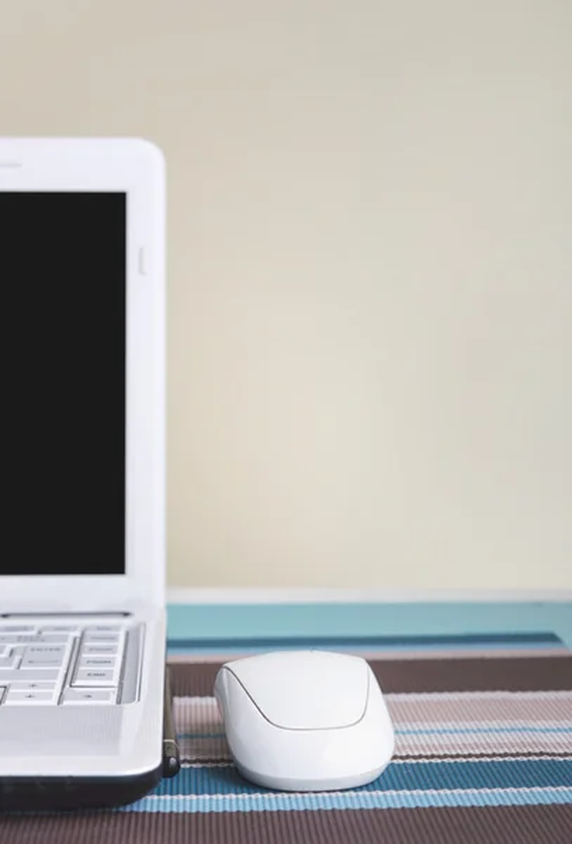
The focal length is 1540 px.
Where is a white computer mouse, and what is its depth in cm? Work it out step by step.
Position in the image: (305, 720)
Edges: (215, 695), (392, 744)
Apparent size = √((392 − 215)² + (744 − 695)²) = 184 px
Actual size ≈ 6.3 cm
Distance = focal length × actual size ÷ apparent size = 1540 × 6.3 ÷ 184 = 52.7 cm
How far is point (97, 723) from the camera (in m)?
0.52
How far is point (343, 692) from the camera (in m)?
0.54
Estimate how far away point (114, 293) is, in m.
0.64
